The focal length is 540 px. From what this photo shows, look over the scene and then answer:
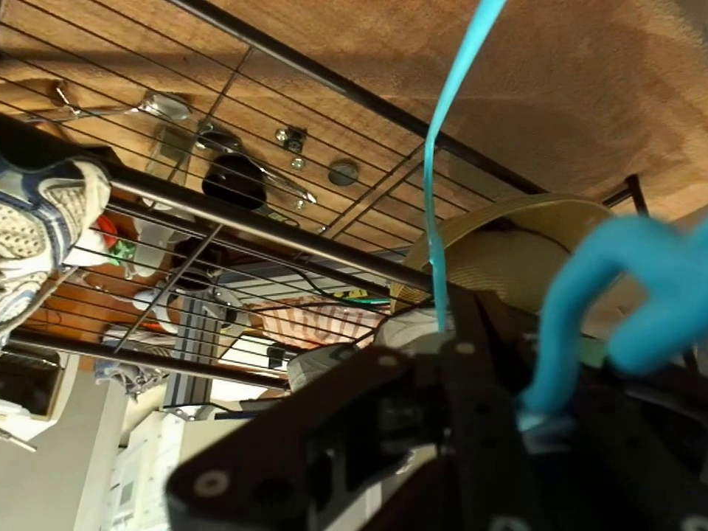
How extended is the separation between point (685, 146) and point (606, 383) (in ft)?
2.452

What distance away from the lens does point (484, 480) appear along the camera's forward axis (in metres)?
0.077

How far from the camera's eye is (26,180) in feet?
0.753

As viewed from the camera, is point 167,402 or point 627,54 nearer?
point 627,54

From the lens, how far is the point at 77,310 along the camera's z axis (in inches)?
43.88

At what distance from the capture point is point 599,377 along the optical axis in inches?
4.48

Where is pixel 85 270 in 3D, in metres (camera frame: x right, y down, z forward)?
(-0.476, 0.009, 0.979)

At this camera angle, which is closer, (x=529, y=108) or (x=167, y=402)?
(x=529, y=108)

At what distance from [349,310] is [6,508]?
5.523 ft

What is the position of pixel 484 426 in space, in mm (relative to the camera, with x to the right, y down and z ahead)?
(22, 28, 92)

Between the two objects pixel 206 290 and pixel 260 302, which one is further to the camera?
pixel 260 302

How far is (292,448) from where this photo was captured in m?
0.093

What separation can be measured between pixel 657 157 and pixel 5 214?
30.08 inches

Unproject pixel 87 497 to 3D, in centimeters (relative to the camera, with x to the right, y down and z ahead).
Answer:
(-101.8, 88.8, 210.3)

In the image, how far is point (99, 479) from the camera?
7.028 feet

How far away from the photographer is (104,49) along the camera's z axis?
607mm

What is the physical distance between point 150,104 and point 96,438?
6.324ft

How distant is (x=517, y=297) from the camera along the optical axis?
0.624 metres

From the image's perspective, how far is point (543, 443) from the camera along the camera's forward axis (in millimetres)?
100

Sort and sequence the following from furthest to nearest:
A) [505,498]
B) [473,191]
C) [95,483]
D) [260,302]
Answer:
1. [95,483]
2. [260,302]
3. [473,191]
4. [505,498]

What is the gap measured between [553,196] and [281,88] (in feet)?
1.115

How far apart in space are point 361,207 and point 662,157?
0.431 meters

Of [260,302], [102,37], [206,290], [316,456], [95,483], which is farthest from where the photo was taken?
[95,483]
